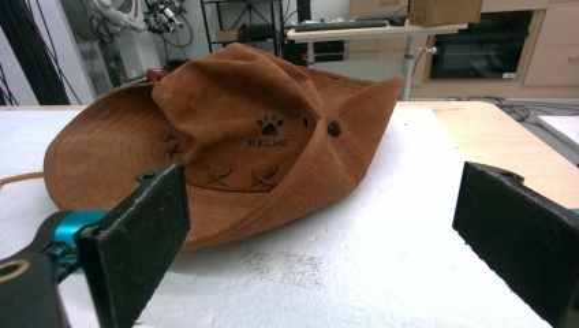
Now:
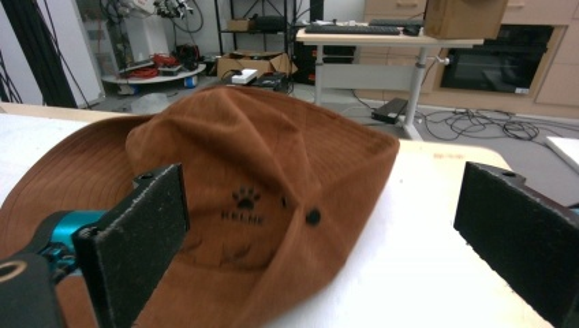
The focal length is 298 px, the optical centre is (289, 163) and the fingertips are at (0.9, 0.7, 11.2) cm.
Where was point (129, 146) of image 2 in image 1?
[157, 93]
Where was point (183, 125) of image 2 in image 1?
[208, 65]
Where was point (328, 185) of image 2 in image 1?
[344, 103]
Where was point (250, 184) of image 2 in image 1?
[272, 112]
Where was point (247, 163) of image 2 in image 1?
[270, 90]
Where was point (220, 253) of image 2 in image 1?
[249, 177]
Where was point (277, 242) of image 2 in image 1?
[302, 149]
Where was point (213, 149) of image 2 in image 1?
[236, 86]
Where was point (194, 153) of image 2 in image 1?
[218, 93]
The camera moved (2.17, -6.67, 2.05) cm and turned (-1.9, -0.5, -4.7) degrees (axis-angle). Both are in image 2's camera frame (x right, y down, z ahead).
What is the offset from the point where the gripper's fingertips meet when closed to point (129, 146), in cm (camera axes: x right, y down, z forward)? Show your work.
Match in image 1: (157, 93)
Lens distortion: small
Corrected for the turn = (157, 93) rotated by (1.9, 0.5, 4.7) degrees = (166, 72)
Disparity in y = 72 - 146 = -74 px
Pixels from centre = 72 - 163 = -91 px
Depth = (focal length * move down - pixels from centre * move ahead) / disparity = (298 * (-6.67) - (-91) * 2.05) / (-74) = (-1987.66 - (-186.55)) / (-74) = -1801.11 / (-74) = 24.3 cm
Right of the camera ≈ -13.2 cm
Down from the camera ≈ -1.4 cm
From the fingertips = (right, down, depth) - fingertips = (-13.2, -1.4, 24.3) - (0.9, 0.7, 11.2) = (-14.1, -2.1, 13.1) cm
Would closing now pinch that exact spot? no
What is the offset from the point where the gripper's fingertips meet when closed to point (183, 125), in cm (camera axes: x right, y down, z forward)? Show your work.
Match in image 1: (208, 65)
Lens distortion: small
Corrected for the turn = (208, 65) rotated by (1.9, 0.5, 4.7) degrees = (219, 48)
Disparity in y = 48 - 125 = -77 px
Pixels from centre = 48 - 163 = -115 px
Depth = (focal length * move down - pixels from centre * move ahead) / disparity = (298 * (-6.67) - (-115) * 2.05) / (-77) = (-1987.66 - (-235.75)) / (-77) = -1751.91 / (-77) = 22.8 cm
Right of the camera = (x - centre x) * depth / focal length = (183 - 289) * 22.8 / 298 = -8.1 cm
Down from the camera = (y - centre y) * depth / focal length = (125 - 163) * 22.8 / 298 = -2.9 cm
From the fingertips = (right, down, depth) - fingertips = (-8.1, -2.9, 22.8) - (0.9, 0.7, 11.2) = (-9.0, -3.6, 11.6) cm
Would closing now pinch that exact spot? no
